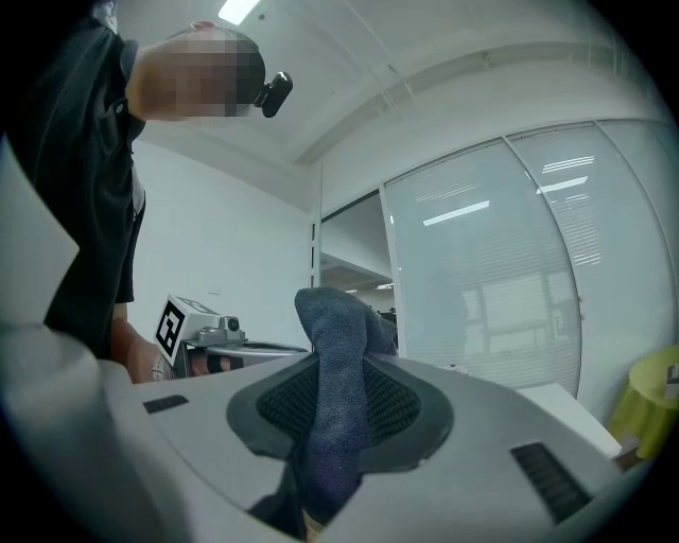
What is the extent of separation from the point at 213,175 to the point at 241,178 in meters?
0.273

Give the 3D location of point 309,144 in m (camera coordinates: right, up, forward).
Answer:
(-0.391, 1.618, 1.702)

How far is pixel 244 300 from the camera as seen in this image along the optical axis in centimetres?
117.4

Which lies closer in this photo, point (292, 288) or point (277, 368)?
point (277, 368)

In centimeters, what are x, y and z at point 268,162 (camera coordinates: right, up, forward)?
(-84.2, 129.5, 159.1)

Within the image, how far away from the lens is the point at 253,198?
1.382m

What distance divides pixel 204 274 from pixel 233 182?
35.90 inches

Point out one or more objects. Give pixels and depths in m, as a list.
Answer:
- cloth (332,393): 0.082 m

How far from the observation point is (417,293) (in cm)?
97.3

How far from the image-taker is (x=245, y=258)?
1.247 metres

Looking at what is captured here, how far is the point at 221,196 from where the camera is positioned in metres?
1.155

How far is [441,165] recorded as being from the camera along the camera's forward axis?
94.4 cm

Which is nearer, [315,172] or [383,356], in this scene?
[383,356]

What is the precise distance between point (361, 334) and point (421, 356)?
1.050 m

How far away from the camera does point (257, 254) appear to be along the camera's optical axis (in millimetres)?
1330

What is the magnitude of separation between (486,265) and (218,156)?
2.370 m

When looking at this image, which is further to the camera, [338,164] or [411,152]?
[338,164]

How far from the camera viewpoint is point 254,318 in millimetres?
1198
